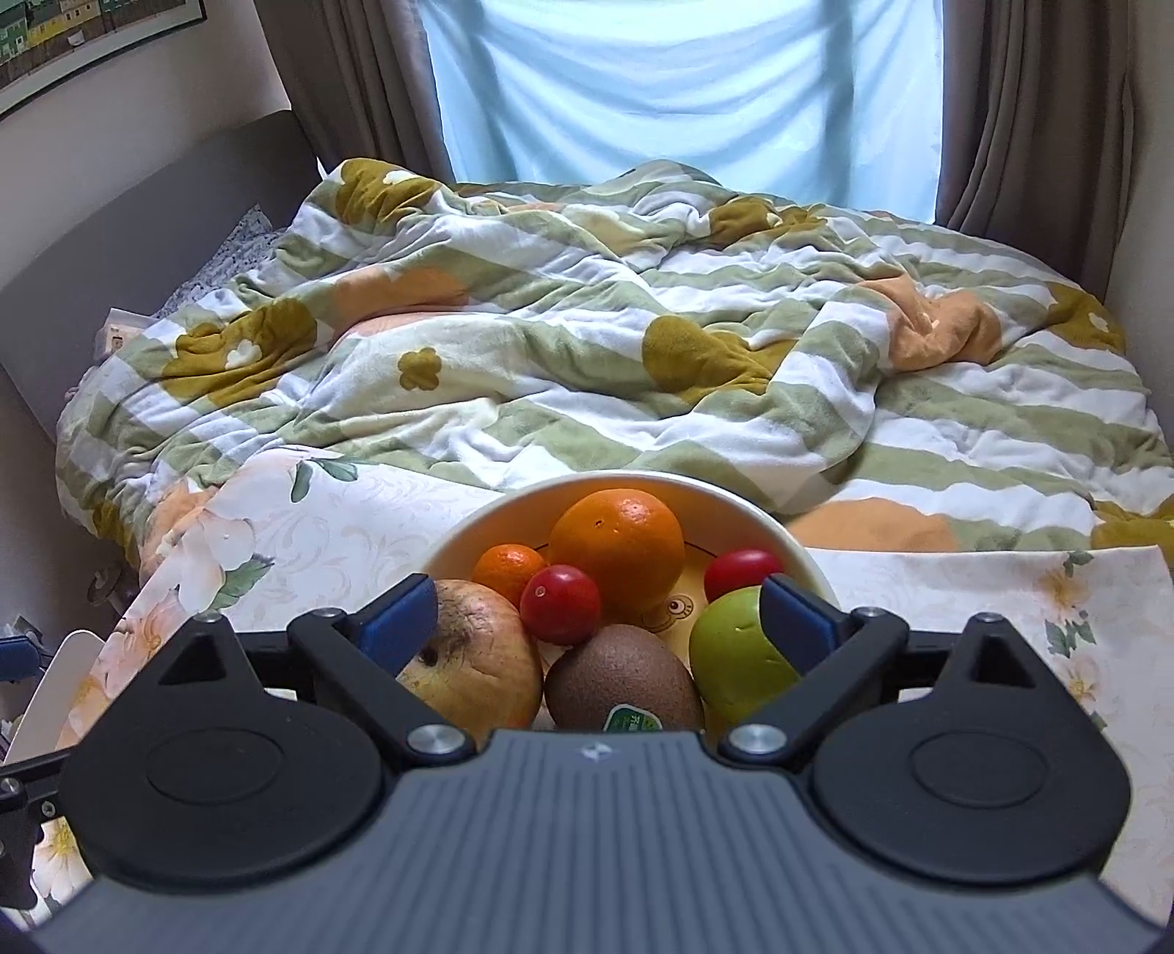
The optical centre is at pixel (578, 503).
**What are the coordinates, in cm, of the kiwi in a camera-centered frame with axes x right, y down, z forward?**
(1.0, 7.7, 18.4)

